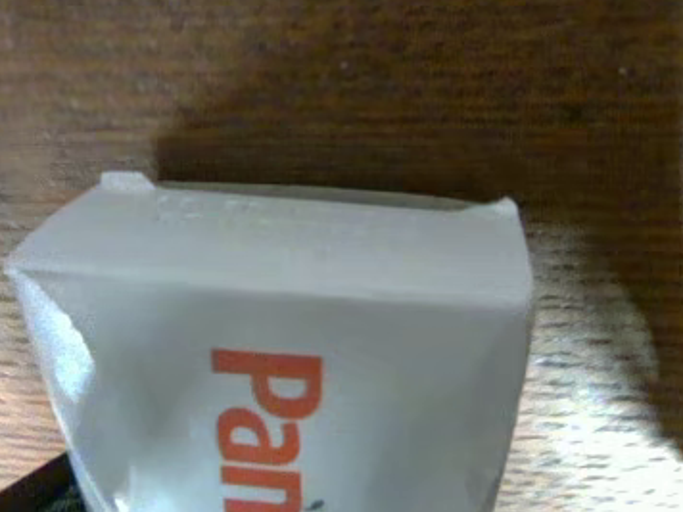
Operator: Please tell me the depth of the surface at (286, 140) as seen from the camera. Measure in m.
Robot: 0.081
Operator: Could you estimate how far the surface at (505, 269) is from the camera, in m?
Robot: 0.063
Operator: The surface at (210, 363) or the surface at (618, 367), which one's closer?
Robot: surface at (210, 363)
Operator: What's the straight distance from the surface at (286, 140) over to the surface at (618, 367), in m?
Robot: 0.058
